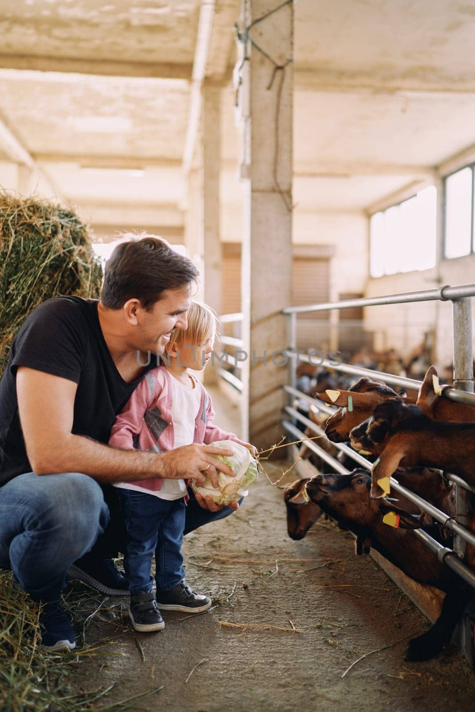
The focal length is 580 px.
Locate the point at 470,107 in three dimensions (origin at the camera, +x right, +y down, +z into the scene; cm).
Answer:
(412, -441, 1034)

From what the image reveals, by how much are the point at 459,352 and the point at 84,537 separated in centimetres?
138

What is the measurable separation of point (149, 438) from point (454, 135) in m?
12.0

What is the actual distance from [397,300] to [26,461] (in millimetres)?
1575

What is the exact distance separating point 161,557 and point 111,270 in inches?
41.7

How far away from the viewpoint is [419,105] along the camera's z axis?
1027cm

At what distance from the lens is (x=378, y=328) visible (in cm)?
1702

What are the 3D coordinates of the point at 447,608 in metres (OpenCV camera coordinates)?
(0.69, 0.83, 1.91)

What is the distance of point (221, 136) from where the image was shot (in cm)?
1027

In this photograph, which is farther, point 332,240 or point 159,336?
point 332,240

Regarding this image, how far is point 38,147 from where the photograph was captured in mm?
13102

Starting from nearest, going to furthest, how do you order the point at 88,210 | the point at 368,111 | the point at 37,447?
the point at 37,447 < the point at 368,111 < the point at 88,210

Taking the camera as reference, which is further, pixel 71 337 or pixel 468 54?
pixel 468 54

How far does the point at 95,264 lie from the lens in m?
2.93

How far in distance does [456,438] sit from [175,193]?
1606cm

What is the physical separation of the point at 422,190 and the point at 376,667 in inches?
583

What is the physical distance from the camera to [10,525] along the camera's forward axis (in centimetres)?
177

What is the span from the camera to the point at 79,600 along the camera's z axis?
2219mm

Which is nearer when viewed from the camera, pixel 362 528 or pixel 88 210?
pixel 362 528

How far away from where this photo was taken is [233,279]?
677 inches

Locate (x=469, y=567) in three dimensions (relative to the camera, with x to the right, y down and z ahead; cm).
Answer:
(75, 68, 188)

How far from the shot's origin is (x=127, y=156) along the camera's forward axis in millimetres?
13672

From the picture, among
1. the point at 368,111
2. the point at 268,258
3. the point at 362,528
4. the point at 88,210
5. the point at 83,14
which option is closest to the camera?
the point at 362,528
